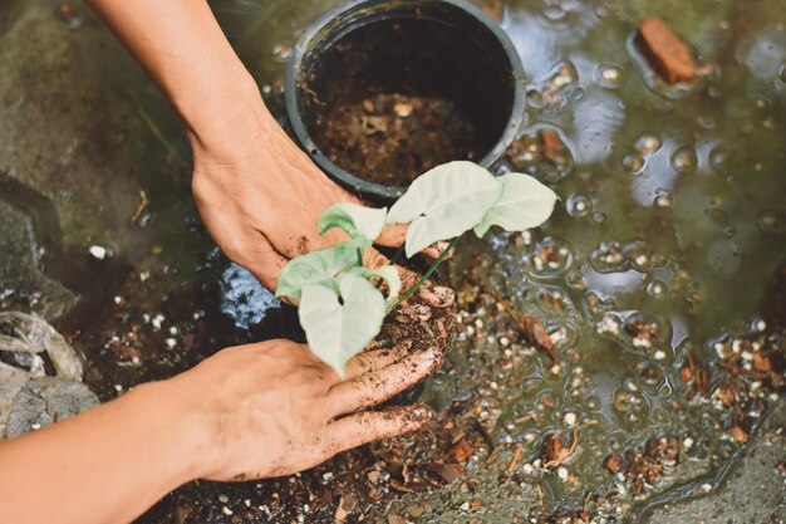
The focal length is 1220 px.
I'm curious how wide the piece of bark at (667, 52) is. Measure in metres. 0.027 m
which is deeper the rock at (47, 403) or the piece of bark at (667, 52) the piece of bark
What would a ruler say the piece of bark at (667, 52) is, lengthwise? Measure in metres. 0.054 m
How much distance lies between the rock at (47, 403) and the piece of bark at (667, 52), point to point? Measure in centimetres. 49.7 cm
